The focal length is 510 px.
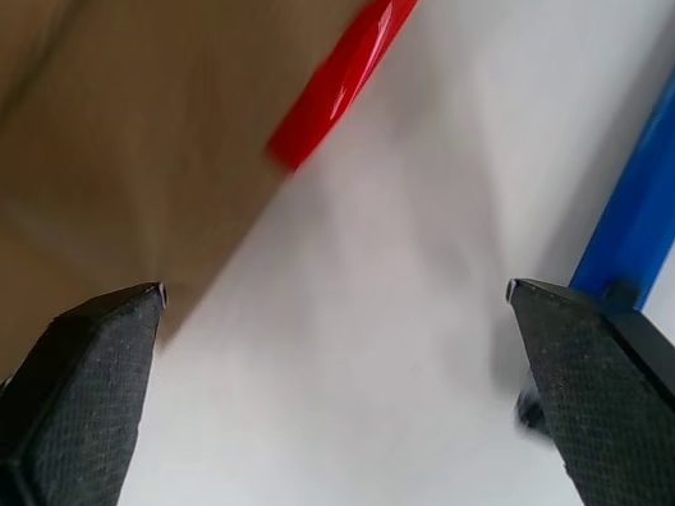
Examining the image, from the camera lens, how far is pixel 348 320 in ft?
0.371

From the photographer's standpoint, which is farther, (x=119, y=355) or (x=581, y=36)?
(x=581, y=36)

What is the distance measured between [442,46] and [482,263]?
0.154 feet

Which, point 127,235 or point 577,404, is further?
point 127,235

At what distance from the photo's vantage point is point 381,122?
10.7 cm

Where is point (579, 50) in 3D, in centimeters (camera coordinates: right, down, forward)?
(5.1, -4.2, 10.6)

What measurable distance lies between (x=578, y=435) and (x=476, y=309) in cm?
3.7

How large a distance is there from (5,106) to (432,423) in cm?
11.9

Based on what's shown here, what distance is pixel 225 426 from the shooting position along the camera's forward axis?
0.371ft

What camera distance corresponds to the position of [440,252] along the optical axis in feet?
0.366

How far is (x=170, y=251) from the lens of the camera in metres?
0.108

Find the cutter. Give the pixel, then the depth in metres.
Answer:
[670,166], 0.107 metres

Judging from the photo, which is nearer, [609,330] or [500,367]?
[609,330]

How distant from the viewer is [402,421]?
0.375ft

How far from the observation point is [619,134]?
0.354 ft

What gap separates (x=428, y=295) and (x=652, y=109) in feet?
0.202

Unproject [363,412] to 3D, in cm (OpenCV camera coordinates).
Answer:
(0.6, 3.6, 11.5)

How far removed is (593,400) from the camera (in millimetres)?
75
